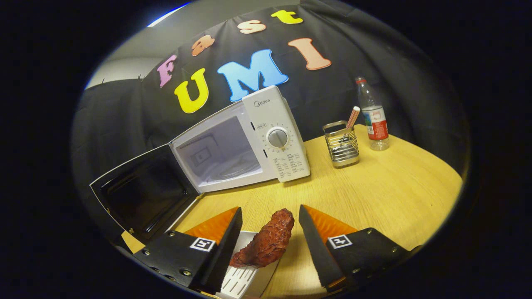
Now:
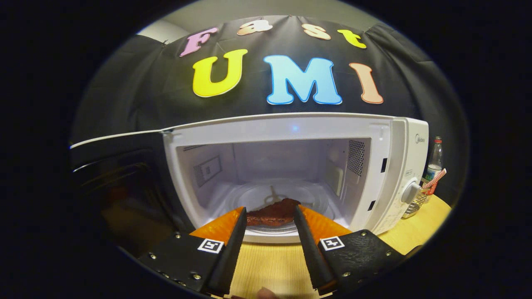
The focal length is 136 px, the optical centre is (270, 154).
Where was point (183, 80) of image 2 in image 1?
[173, 105]
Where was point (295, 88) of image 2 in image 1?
[247, 84]
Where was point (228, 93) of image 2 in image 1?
[205, 104]
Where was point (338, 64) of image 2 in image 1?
[277, 48]
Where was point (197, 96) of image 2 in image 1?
[188, 114]
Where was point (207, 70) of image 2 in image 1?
[185, 93]
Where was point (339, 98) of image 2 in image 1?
[285, 77]
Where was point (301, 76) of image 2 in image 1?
[247, 73]
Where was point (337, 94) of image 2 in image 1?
[282, 74]
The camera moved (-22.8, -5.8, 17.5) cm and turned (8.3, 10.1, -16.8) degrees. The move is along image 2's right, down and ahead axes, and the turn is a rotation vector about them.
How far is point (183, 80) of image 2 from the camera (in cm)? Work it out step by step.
In image 1: (173, 105)
Lens distortion: too large to triangulate
Estimated depth ≈ 51.0 cm
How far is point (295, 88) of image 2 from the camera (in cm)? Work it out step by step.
In image 1: (247, 84)
Lens distortion: too large to triangulate
Estimated depth ≈ 50.1 cm
